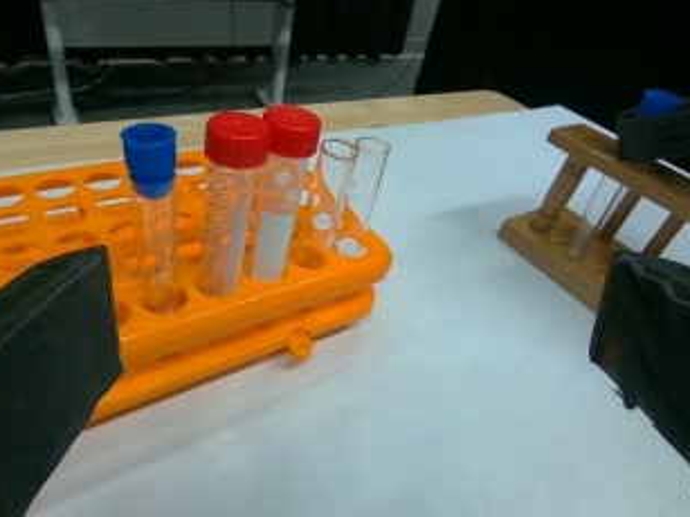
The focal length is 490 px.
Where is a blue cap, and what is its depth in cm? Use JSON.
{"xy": [147, 138], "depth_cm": 14.6}
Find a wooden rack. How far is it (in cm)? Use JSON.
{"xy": [538, 232], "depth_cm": 33.5}
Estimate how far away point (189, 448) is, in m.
0.195
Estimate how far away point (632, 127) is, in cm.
26.2
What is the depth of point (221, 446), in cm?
19.8
